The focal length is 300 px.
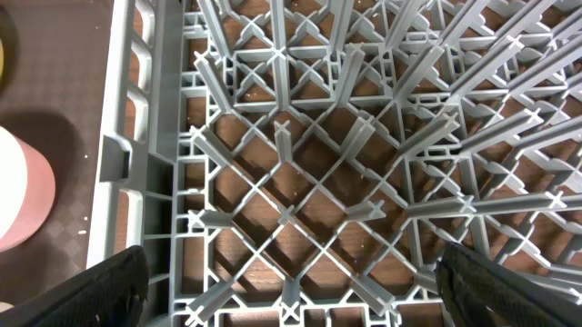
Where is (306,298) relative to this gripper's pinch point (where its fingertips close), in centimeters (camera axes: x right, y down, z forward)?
(1.5, 7.5, 14.2)

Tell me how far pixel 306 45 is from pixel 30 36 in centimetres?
29.1

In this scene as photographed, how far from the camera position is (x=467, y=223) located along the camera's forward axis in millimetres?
246

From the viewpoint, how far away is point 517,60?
283mm

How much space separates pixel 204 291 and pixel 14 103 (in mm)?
268

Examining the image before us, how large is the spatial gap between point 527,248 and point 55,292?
0.301m

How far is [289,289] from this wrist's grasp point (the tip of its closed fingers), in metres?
0.154

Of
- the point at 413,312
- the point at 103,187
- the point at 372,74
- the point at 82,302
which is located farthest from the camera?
the point at 372,74

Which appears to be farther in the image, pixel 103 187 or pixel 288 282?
pixel 288 282

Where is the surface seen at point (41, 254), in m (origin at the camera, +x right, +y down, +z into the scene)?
(-0.219, 0.082, 0.259)

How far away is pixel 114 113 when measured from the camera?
0.181 m

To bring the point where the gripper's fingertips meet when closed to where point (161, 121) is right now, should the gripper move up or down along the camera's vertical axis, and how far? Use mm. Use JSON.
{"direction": "up", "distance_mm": 68}

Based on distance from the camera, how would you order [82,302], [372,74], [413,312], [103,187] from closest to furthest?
1. [82,302]
2. [103,187]
3. [413,312]
4. [372,74]

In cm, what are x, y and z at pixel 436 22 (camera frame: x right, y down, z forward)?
(14.5, -13.8, 28.8)

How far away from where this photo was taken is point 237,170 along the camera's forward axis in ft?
0.853

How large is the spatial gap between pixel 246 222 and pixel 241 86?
125 mm

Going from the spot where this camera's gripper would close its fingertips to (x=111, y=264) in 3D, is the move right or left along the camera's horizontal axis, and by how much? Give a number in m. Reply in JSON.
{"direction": "left", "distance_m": 0.046}

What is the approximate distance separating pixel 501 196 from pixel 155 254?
0.968 ft

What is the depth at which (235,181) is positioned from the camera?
270 millimetres

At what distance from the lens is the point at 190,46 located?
0.967ft

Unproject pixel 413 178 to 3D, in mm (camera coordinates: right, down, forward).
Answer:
(112, 15, 264)

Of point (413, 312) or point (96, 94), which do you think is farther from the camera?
point (96, 94)

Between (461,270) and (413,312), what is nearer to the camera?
(461,270)

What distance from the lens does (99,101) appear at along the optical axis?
29.1cm

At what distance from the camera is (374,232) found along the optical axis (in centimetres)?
24.8

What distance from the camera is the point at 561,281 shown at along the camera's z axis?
0.733 feet

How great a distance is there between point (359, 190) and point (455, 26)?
171 millimetres
